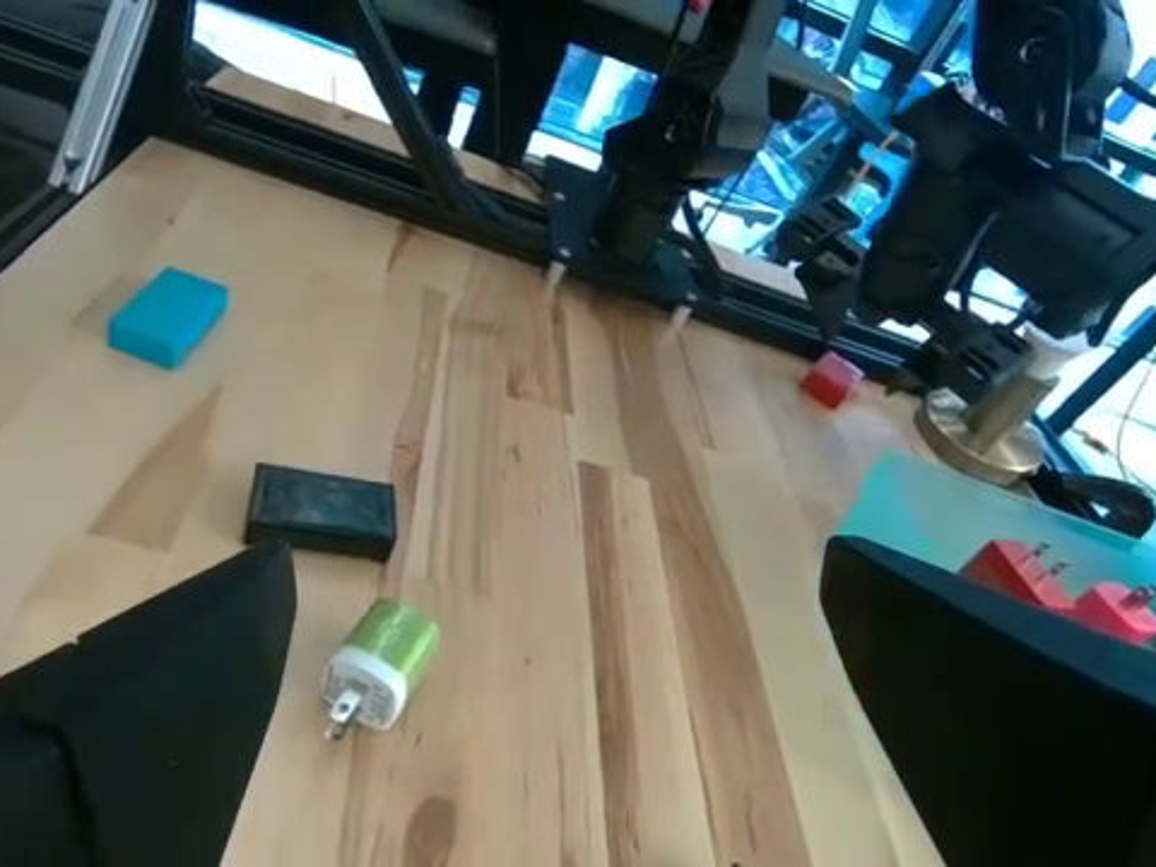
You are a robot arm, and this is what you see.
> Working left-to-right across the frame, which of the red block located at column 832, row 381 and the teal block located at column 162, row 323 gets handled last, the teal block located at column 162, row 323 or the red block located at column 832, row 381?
the red block
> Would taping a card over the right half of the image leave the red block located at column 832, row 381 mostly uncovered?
no
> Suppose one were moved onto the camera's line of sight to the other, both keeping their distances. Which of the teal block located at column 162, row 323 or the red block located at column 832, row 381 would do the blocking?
the teal block
